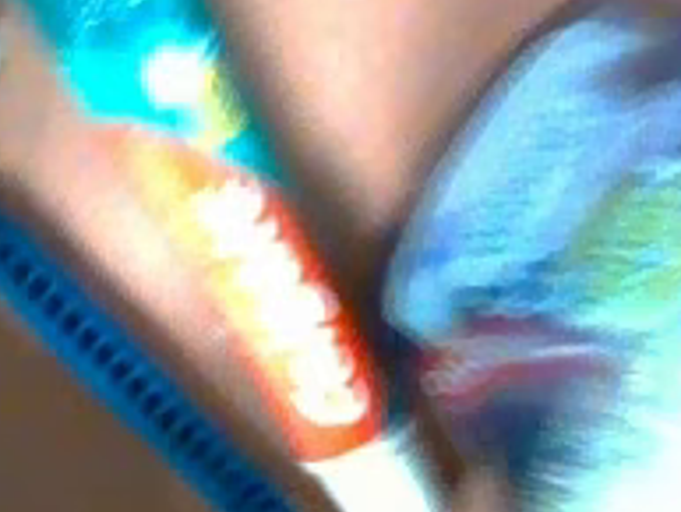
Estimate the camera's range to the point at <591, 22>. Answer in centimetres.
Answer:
19.8 cm.
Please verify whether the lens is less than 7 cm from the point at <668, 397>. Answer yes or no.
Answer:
No.
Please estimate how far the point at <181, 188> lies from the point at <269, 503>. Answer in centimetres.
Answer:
7.3 cm.
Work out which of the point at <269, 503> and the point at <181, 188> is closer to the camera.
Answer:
The point at <181, 188>.
